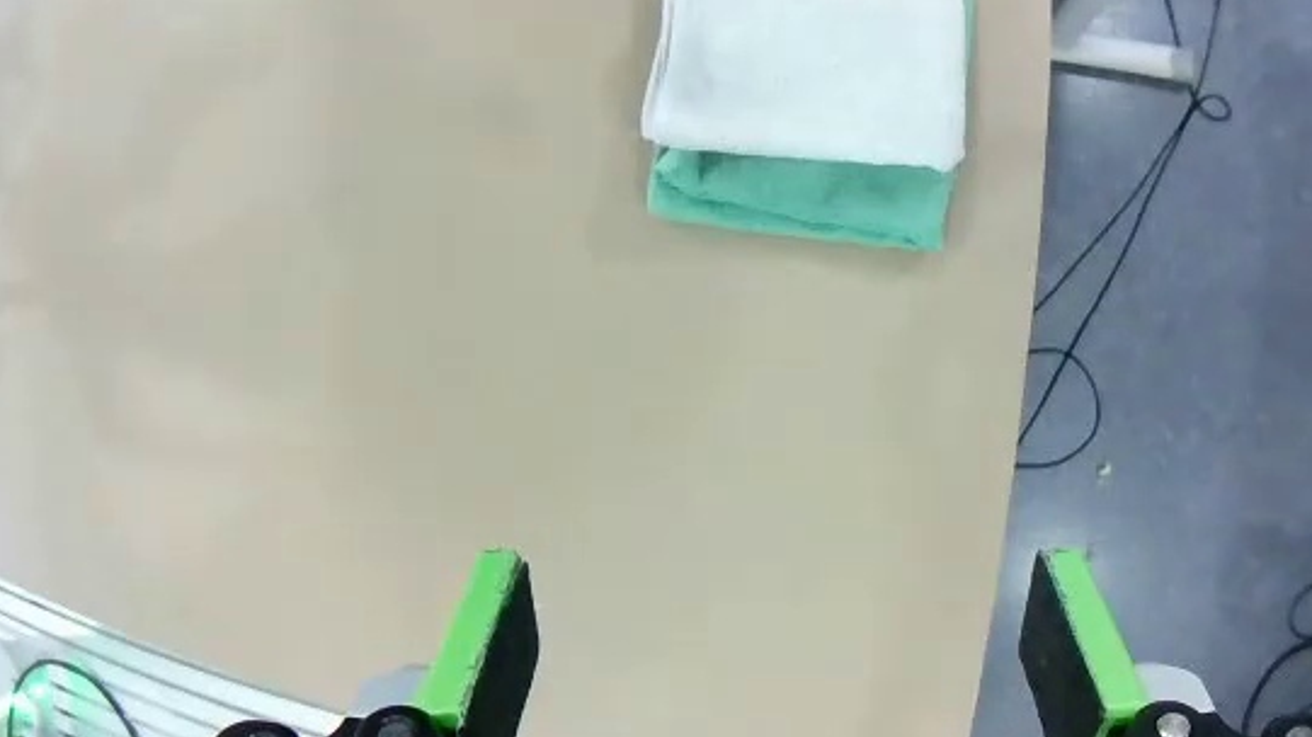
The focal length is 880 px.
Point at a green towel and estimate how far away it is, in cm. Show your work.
Position in the image: (888, 207)
Endpoints: (648, 187), (945, 210)
Apparent span = √((945 − 648)² + (210 − 187)²) = 298 px
Actual span ≈ 17.0 cm
Depth = focal length × actual span / apparent span = 880 × 17.0 / 298 = 50.2 cm
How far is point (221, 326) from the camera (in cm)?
53.6
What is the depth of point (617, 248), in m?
0.519
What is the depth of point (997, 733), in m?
1.381
